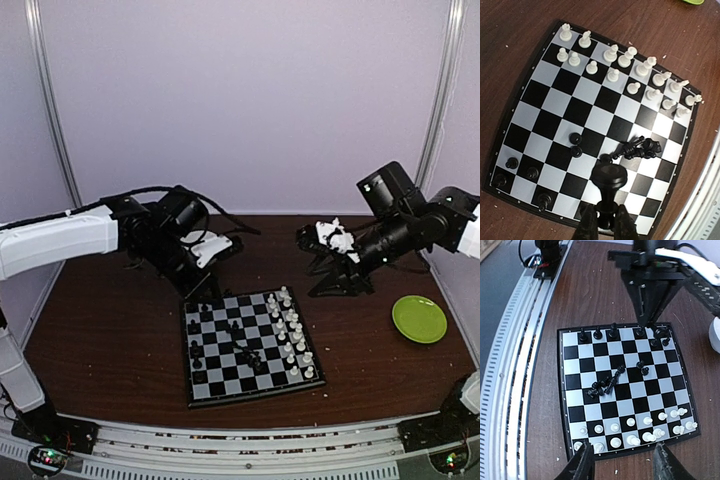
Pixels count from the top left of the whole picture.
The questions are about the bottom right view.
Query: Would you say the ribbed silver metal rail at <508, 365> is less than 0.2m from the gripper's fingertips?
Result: No.
